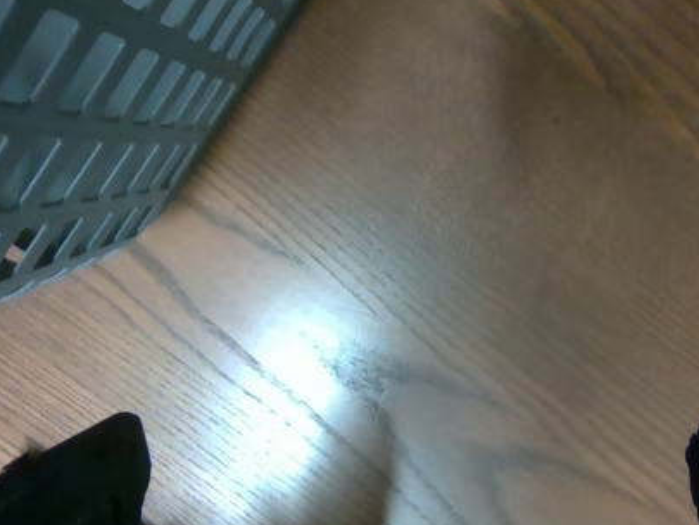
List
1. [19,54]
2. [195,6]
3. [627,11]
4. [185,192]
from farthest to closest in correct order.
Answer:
[185,192]
[627,11]
[195,6]
[19,54]

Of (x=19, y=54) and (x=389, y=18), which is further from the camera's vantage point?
(x=389, y=18)

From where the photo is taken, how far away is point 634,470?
0.318m

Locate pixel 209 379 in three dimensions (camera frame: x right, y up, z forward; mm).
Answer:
(-85, -72, 358)

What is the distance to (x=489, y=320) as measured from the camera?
0.323 m

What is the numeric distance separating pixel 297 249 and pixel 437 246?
0.083 metres

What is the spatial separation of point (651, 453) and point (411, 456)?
0.143 meters

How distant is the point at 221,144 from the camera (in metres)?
0.338

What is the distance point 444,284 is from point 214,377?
15.3 cm

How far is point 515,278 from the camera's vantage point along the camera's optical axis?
31.7 centimetres

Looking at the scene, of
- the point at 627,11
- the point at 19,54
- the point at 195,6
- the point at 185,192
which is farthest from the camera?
the point at 185,192

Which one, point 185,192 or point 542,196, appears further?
point 185,192

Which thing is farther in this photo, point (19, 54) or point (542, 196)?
point (542, 196)

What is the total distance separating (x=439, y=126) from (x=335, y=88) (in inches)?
2.49

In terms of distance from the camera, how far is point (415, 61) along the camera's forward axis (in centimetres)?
31.2

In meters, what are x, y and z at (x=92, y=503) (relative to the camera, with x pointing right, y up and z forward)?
(-0.037, -0.035, 0.086)

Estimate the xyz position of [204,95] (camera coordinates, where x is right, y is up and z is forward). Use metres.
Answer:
(-0.068, 0.080, 0.275)

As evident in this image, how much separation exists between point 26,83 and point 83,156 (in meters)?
0.055

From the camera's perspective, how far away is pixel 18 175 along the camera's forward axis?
0.598 ft

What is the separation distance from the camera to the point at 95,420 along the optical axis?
1.232 ft

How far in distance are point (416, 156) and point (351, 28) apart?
8.1 cm

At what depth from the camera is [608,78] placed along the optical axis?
294 mm

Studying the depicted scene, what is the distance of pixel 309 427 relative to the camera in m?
0.350
